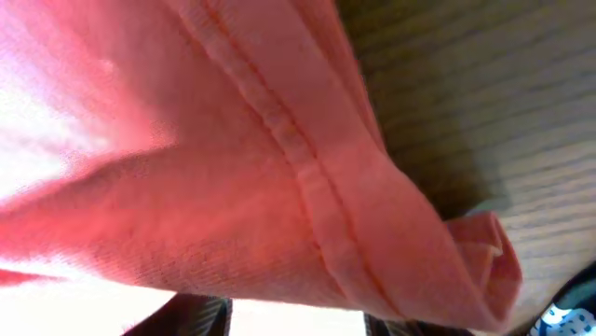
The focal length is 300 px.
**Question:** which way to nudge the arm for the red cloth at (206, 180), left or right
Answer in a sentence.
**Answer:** In this image, the red cloth at (206, 180) sits on the gripper's left.

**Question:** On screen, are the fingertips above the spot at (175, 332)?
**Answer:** Yes.

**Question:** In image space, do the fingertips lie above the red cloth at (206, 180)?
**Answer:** No.

